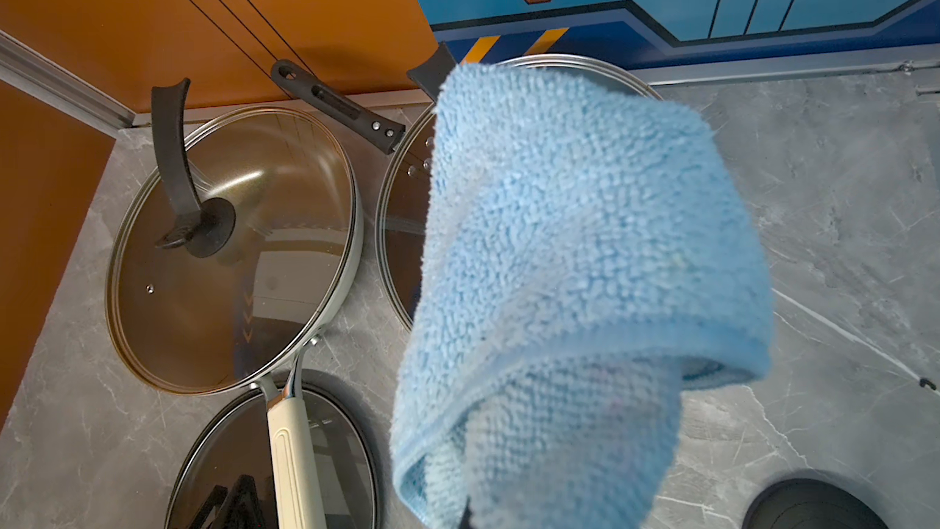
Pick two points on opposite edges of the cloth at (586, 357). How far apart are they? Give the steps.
Actual size ~ 7.2 cm
Endpoints: (410, 332), (752, 381)
Size in pixels = sqrt((752 - 410)**2 + (381 - 332)**2) = 345 px
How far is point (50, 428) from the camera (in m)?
0.540
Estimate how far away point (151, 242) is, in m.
0.495
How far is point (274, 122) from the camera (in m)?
0.491
